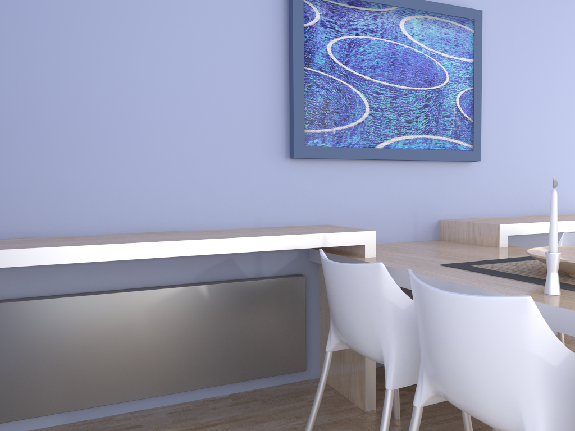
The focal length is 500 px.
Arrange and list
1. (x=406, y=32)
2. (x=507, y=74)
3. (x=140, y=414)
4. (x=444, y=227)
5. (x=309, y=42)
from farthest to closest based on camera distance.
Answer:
(x=507, y=74) > (x=444, y=227) > (x=406, y=32) > (x=309, y=42) > (x=140, y=414)

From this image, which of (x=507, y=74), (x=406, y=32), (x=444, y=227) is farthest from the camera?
(x=507, y=74)

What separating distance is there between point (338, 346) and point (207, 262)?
787 millimetres

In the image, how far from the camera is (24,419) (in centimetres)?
208

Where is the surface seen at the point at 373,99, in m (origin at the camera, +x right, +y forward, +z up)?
(0.47, 2.71, 0.63)

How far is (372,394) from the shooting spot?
7.61 ft

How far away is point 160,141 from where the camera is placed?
7.64 feet

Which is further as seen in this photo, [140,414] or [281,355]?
[281,355]

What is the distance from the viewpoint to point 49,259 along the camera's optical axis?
1744 millimetres

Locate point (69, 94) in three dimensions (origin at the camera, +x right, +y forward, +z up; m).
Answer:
(-0.95, 2.16, 0.53)

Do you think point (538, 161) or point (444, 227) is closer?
point (444, 227)

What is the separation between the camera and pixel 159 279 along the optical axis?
2.36 m

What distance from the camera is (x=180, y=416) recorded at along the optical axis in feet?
7.48

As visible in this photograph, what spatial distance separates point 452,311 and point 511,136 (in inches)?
92.4

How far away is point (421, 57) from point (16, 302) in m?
2.39

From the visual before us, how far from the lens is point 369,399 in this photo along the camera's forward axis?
91.1 inches

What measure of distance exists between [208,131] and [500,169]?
1.92 m

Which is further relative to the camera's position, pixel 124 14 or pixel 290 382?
pixel 290 382

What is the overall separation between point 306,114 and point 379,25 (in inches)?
26.4

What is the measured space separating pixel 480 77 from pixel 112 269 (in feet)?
7.73

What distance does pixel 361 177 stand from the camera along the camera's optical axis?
2781mm

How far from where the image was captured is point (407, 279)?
1.89 meters

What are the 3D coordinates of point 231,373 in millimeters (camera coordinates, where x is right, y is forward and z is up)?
(-273, 2438, -774)
